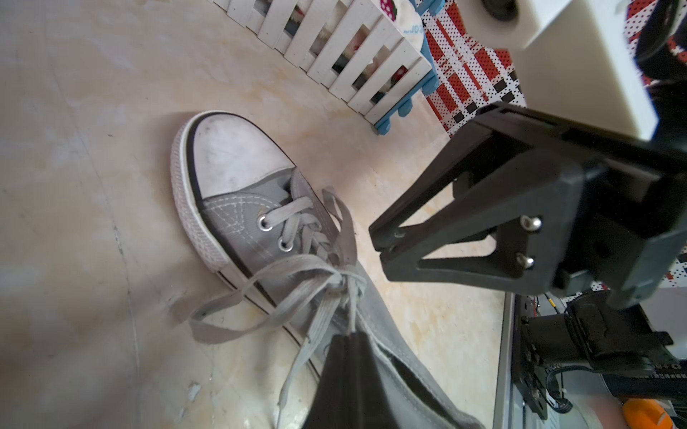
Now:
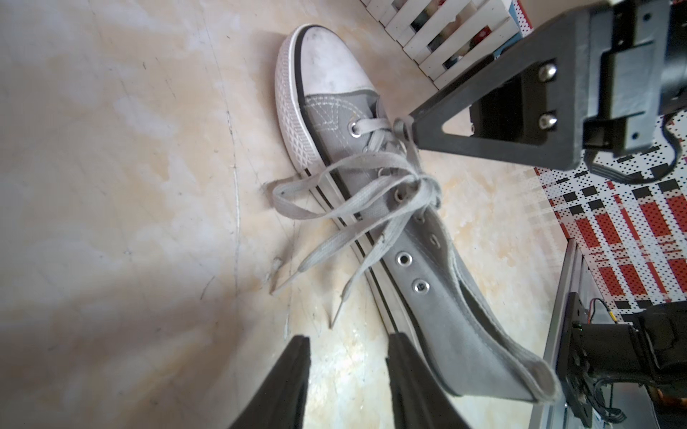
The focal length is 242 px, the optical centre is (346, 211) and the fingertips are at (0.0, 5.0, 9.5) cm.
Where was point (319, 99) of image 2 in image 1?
[219, 201]
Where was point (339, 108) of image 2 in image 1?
[243, 206]
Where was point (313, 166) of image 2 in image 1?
[226, 269]
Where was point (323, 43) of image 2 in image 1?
[219, 135]
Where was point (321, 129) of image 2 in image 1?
[226, 233]
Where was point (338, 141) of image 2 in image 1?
[246, 242]
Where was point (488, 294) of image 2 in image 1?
[438, 322]
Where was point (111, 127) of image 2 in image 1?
out of view
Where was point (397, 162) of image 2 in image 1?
[314, 263]
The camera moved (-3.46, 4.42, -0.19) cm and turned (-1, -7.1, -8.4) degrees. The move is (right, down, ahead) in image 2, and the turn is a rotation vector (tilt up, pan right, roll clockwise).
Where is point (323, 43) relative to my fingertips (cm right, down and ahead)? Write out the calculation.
Same point in image 1: (219, 135)
Lens distortion: small, but non-square pixels can throw off triangulation
Estimated depth ≈ 15.1 cm
Right of the camera ≈ -1.5 cm
Down from the camera ≈ -9.9 cm
Offset = (right, down, depth) - fingertips = (-1.5, -9.9, 15.1) - (0.0, 5.0, 9.5) = (-1.5, -14.9, 5.6) cm
Between the fingers? no
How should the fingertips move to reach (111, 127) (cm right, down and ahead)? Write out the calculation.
Same point in image 1: out of view, so can't triangulate
Estimated depth ≈ 10.7 cm
Right of the camera ≈ -10.5 cm
Down from the camera ≈ -3.5 cm
Offset = (right, down, depth) - fingertips = (-10.5, -3.5, 10.7) - (0.0, 5.0, 9.5) = (-10.5, -8.5, 1.2) cm
Between the fingers? no
